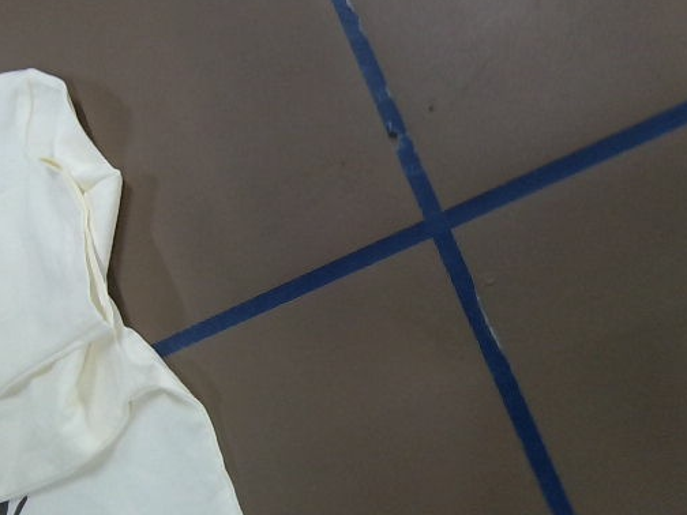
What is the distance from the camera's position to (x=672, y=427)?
11.21 inches

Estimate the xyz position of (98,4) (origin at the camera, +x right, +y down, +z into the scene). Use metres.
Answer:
(-0.159, -0.164, 0.403)

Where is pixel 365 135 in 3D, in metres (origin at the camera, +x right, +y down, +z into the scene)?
(0.012, -0.066, 0.339)

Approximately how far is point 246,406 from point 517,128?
206mm

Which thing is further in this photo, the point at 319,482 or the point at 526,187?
the point at 319,482

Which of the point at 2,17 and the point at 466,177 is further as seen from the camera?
the point at 2,17

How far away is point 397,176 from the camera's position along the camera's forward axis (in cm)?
33.2

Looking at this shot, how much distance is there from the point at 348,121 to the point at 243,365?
14.7cm

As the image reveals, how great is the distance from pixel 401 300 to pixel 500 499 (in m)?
0.106

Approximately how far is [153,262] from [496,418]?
0.213 meters

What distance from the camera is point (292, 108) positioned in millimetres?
354

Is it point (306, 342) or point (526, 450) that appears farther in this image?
point (306, 342)

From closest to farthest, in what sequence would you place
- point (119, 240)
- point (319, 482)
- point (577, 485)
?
point (577, 485) < point (319, 482) < point (119, 240)

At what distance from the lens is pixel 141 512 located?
36.4 cm

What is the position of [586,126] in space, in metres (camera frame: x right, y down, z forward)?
(0.116, -0.063, 0.304)

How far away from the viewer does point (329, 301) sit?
13.33 inches

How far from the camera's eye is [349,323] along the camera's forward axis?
0.334 metres

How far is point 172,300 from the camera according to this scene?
1.210 feet

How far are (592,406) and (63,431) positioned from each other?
11.50 inches

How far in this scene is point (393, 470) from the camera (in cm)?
32.1

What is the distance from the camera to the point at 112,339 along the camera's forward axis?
1.197 ft

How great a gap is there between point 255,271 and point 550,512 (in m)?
0.191

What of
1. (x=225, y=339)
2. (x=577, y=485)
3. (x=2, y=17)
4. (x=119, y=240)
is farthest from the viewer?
(x=2, y=17)
